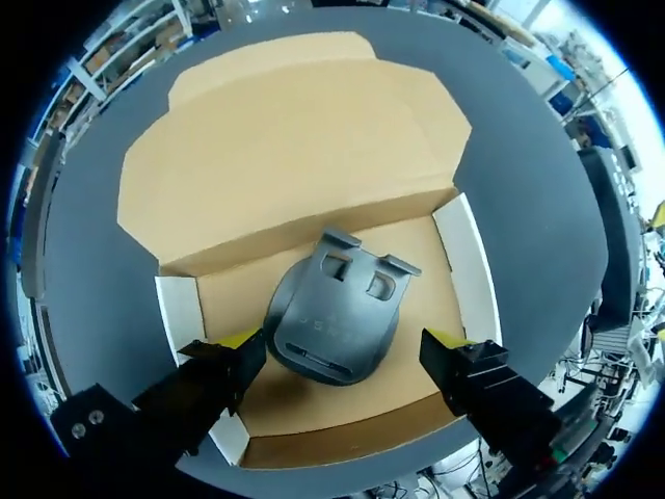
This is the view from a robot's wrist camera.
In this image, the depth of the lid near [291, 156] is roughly 0.12 metres.
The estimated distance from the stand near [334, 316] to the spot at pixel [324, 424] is 0.09 metres.
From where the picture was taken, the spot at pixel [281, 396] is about 0.13 metres away.
